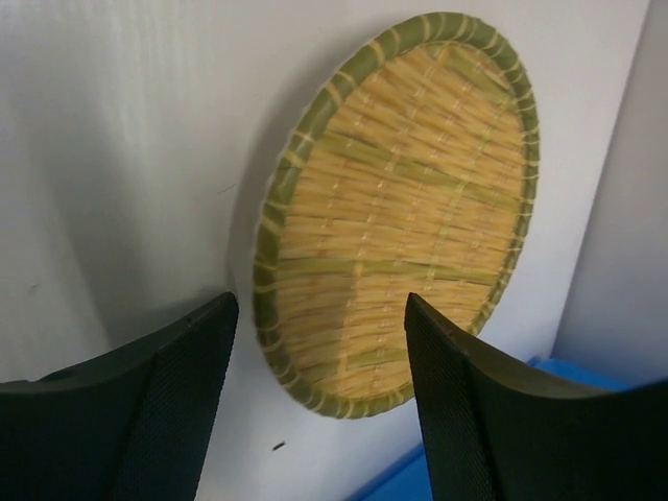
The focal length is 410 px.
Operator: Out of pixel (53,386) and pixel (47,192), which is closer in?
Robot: Pixel (53,386).
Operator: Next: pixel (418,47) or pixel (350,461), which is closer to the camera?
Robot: Pixel (418,47).
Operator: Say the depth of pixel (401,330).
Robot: 20.6 centimeters.
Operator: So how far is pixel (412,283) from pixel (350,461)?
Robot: 11.6 centimeters.
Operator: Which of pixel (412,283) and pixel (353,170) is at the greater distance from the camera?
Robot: Pixel (412,283).
